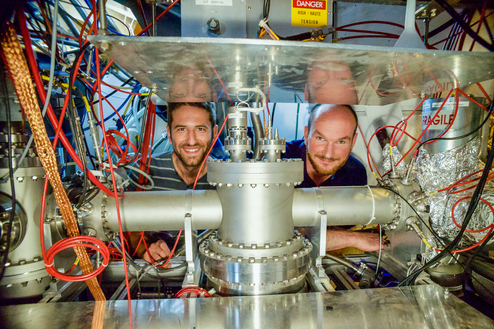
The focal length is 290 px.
Question: I'd like the distance from the camera to the white cable at column 379, row 248.
Answer: 52 inches

Question: how about the coiled red cable at column 76, row 244, is it farther than 16 inches from the camera
Answer yes or no.
Answer: Yes

Question: Could you estimate how far the metal vacuum pipe at column 212, row 208 is from the camera?
Answer: 42 inches

Question: Depth estimate for pixel column 245, row 223, please.
Answer: 39 inches

